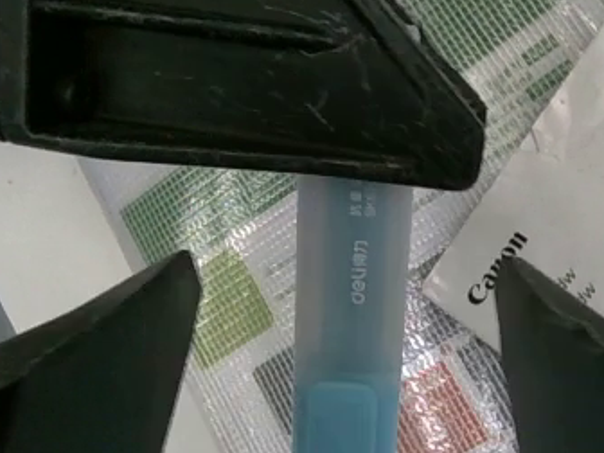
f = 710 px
Input: Depth of the blue highlighter at pixel (346, 292) from the viewer?
Output: ~136 millimetres.
